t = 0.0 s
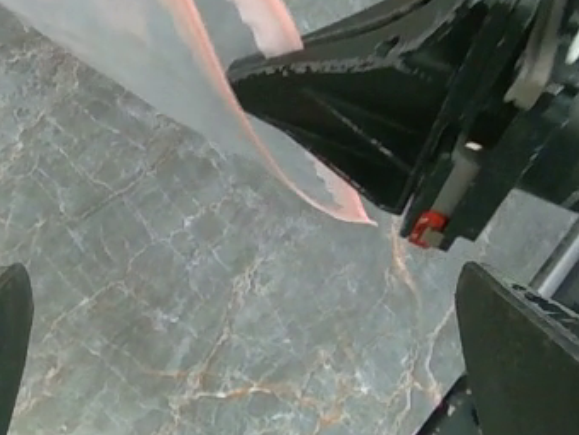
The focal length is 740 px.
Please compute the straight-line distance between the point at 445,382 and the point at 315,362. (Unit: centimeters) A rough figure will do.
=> 9 centimeters.
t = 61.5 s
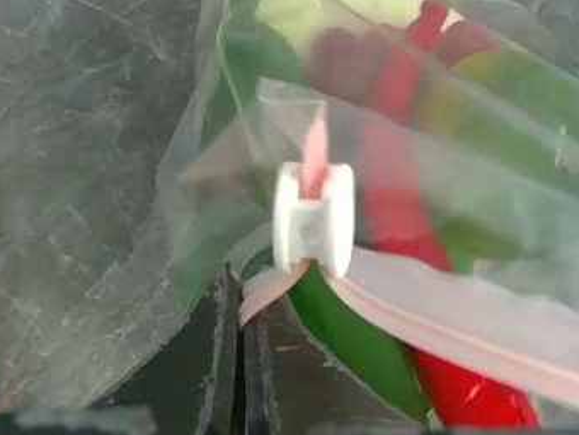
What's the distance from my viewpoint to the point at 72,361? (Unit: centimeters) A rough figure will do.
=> 32 centimeters.
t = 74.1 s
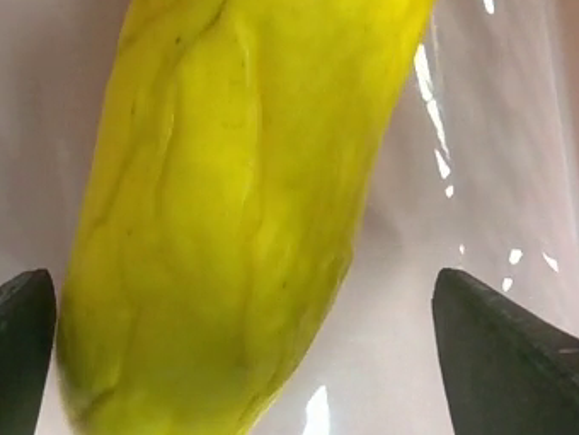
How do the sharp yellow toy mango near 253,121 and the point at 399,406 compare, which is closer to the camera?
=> The sharp yellow toy mango near 253,121.
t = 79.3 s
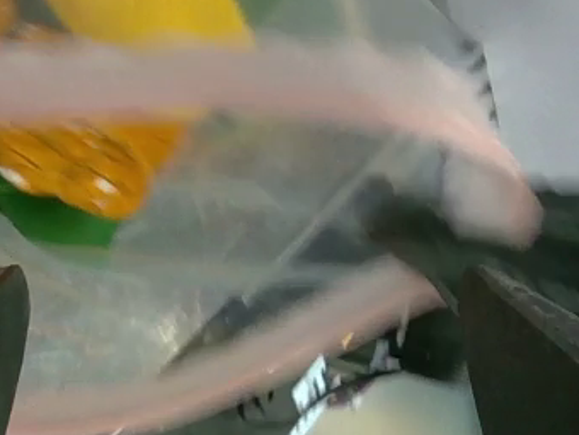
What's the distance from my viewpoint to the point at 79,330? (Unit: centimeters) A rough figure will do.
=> 37 centimeters.
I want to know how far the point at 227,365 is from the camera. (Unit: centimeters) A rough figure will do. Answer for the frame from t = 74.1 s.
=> 11 centimeters.
